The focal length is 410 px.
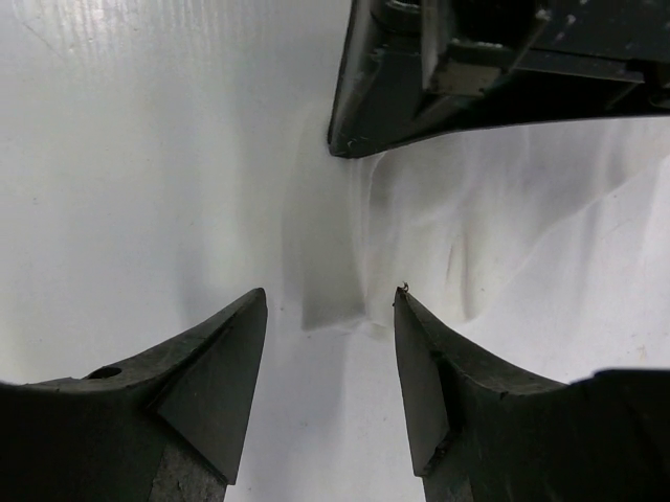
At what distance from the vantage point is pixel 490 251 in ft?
0.66

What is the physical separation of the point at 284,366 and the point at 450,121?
124mm

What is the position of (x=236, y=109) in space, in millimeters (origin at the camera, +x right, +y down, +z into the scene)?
(-39, -50, 148)

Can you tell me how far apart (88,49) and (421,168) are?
12.7cm

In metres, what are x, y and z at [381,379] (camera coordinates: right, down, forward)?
(0.019, 0.064, 0.203)

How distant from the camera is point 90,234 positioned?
0.15 m

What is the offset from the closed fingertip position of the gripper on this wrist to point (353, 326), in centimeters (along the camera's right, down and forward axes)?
(1.0, 1.7, 4.0)

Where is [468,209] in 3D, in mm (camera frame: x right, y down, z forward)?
(57, -18, 189)

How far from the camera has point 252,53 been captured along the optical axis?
0.473ft

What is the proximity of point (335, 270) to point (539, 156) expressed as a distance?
0.359ft

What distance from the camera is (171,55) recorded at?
13.7cm

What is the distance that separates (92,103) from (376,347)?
15.0cm

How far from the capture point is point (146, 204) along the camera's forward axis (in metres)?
0.15

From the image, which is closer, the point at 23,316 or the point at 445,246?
the point at 23,316

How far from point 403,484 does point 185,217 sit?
187 mm

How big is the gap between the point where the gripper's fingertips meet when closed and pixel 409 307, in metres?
0.04

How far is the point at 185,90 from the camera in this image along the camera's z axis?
141 mm

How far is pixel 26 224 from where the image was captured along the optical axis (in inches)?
5.47

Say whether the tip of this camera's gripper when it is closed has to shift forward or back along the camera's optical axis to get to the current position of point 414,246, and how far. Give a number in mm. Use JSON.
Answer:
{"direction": "forward", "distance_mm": 36}

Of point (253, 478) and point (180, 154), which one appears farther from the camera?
point (253, 478)

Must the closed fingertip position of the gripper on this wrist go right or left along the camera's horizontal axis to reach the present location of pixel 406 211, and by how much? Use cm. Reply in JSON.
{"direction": "right", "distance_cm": 3.3}

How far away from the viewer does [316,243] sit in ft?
0.56

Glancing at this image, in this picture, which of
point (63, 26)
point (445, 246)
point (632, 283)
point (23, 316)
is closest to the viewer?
point (63, 26)

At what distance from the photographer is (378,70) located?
8.9 cm

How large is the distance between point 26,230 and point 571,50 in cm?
16.5

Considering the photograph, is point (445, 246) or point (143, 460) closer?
point (143, 460)

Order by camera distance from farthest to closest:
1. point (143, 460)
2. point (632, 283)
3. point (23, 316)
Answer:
point (632, 283) → point (23, 316) → point (143, 460)
